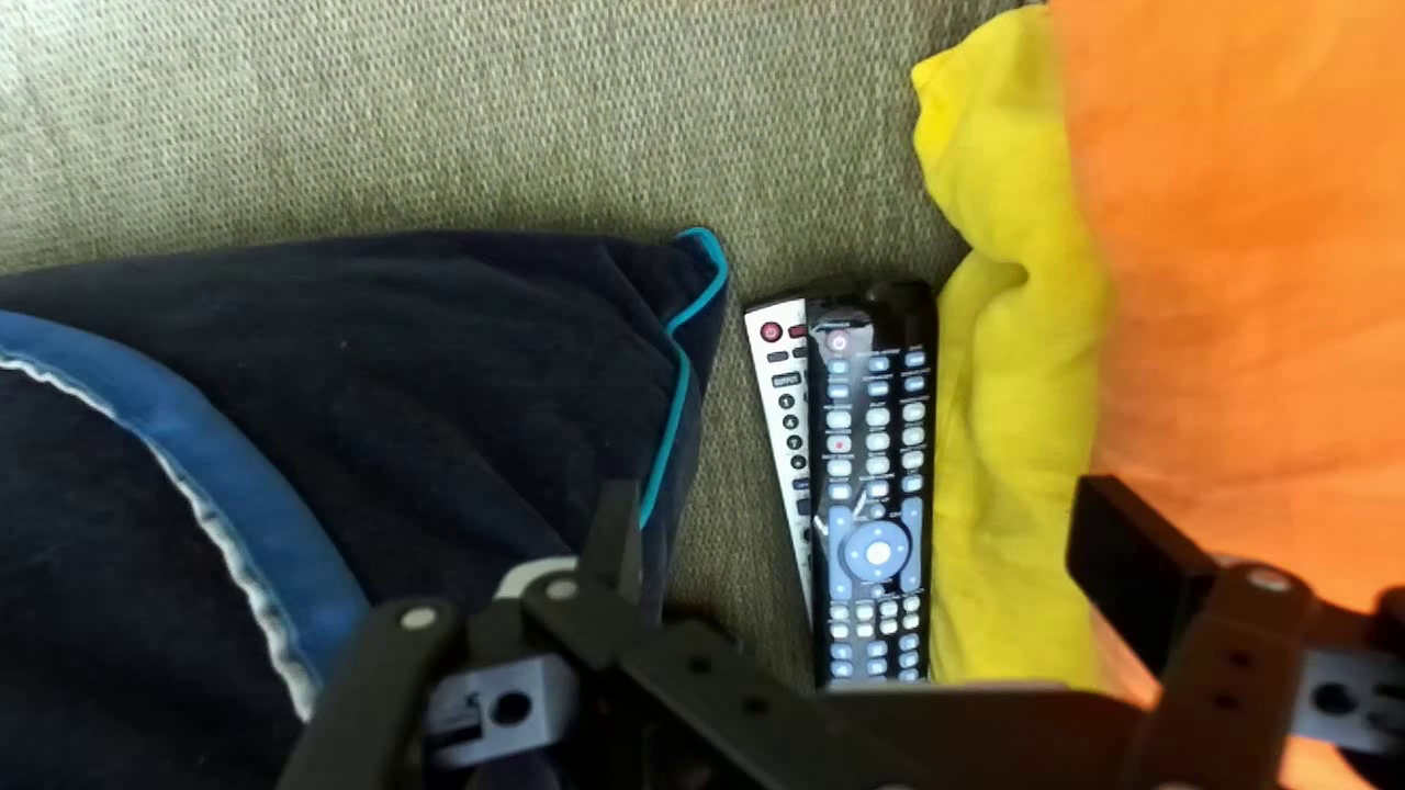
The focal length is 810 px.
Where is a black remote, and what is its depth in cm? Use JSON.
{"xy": [870, 319], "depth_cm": 28.3}
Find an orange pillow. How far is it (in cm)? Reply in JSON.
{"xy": [1232, 102], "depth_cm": 14.7}
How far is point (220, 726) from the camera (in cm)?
13.2
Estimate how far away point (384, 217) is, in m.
0.312
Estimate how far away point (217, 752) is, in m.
0.129
